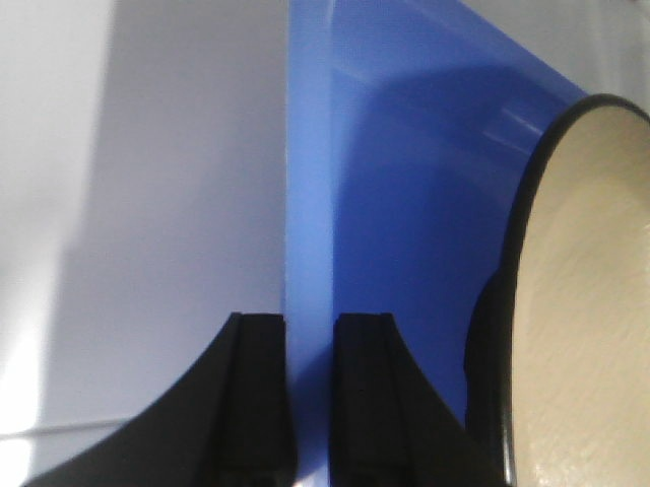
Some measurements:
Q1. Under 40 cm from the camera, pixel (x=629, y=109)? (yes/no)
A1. yes

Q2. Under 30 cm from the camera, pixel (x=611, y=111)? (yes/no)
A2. yes

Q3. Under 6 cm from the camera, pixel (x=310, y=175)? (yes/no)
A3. no

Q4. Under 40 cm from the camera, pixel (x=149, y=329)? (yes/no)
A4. yes

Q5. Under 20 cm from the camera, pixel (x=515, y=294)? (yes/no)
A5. yes

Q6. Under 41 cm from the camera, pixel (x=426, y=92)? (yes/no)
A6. yes

